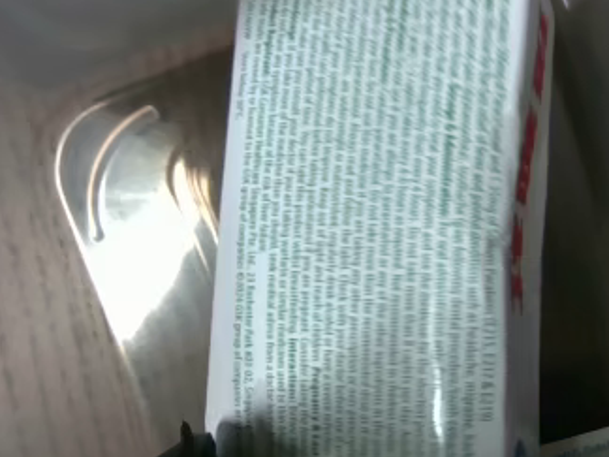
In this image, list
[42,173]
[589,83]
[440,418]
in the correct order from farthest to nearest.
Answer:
[42,173] → [589,83] → [440,418]

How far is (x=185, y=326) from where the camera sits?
14.0cm

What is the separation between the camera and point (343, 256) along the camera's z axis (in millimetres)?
85

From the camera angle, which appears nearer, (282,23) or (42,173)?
(282,23)

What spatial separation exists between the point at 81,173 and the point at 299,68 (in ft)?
0.227

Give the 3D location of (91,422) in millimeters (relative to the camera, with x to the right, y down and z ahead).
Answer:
(-47, 44, 146)

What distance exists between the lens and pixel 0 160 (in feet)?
0.478

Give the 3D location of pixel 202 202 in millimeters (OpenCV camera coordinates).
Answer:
(-21, -5, 138)

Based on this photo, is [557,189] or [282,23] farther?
[557,189]

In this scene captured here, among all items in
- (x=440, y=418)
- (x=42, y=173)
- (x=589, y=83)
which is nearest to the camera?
(x=440, y=418)

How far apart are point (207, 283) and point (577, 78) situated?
0.296 feet

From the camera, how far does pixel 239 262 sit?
9.3 cm

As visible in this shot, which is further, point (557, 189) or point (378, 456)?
point (557, 189)

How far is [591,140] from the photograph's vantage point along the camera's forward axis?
12.0 centimetres

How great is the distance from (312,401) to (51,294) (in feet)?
0.273

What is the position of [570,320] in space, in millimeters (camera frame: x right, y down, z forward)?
(57, 20, 123)

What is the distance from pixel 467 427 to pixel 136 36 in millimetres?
106

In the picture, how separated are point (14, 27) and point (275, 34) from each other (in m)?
0.075

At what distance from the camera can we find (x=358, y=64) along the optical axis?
0.088 meters

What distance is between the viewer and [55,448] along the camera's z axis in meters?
0.148

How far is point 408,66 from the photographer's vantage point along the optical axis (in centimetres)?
8.5

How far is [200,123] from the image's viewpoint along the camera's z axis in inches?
5.37

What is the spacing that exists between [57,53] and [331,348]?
0.096 m
